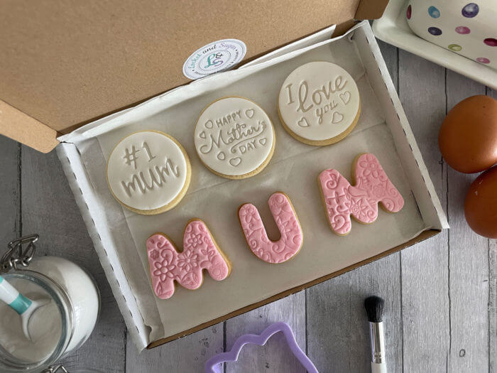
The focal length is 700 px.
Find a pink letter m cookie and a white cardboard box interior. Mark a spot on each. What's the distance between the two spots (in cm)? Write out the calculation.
Pink letter m cookie: pixel (184, 260), depth ~ 51.2 cm
White cardboard box interior: pixel (254, 190), depth ~ 52.4 cm
Gap across the image ~ 7.2 cm
Depth gap = 52.4 - 51.2 = 1.2 cm
Total distance = sqrt(gap across the image**2 + depth gap**2) = sqrt(7.2**2 + 1.2**2) = 7.3 cm
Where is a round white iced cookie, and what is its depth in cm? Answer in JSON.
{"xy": [319, 103], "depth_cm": 51.9}
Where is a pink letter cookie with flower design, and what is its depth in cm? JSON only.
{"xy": [358, 194], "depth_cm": 51.3}
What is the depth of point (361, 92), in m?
0.531
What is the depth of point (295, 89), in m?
0.519
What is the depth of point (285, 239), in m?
0.509
